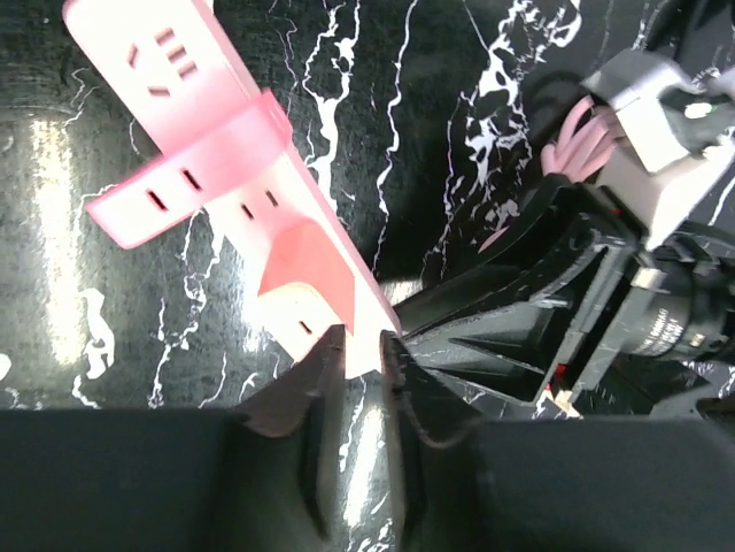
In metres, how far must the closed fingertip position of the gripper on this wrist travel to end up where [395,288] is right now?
0.140

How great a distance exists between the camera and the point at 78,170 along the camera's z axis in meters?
0.197

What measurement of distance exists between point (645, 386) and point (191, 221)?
0.306 metres

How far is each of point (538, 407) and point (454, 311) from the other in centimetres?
22.5

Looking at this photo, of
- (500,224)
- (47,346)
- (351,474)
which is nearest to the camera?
(47,346)

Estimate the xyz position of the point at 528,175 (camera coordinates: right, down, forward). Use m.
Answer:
(0.104, -0.068, 0.290)

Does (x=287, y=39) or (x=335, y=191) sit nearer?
(x=287, y=39)

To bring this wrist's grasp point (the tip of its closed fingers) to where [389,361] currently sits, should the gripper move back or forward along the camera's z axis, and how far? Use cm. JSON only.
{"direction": "back", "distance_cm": 4.0}

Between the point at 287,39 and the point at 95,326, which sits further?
the point at 95,326

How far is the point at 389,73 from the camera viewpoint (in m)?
0.230

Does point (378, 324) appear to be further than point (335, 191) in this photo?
No

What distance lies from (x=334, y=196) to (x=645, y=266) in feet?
0.501

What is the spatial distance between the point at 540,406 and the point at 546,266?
24.8 centimetres

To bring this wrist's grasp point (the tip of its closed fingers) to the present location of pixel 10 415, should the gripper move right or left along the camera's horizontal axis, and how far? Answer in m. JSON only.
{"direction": "left", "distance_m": 0.026}

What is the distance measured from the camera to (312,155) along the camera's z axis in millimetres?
233

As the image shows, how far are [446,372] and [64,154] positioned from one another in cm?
20.8

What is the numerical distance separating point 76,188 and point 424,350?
0.181 m

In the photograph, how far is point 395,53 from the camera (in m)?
0.227

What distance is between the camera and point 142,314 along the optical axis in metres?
0.234

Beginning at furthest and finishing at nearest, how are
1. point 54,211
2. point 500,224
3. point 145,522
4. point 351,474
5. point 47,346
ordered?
point 351,474, point 500,224, point 47,346, point 54,211, point 145,522

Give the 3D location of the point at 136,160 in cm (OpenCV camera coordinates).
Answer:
(-10.7, -5.5, 20.3)

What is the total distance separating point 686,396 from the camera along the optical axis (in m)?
0.299

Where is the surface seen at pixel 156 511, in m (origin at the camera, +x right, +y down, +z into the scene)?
(-0.014, 0.016, 0.030)

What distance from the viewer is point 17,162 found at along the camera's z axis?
0.187 metres

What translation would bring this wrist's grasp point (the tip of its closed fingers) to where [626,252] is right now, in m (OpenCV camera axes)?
(0.106, -0.031, 0.031)

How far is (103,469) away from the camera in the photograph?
0.103 ft

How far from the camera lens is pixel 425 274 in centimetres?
29.3
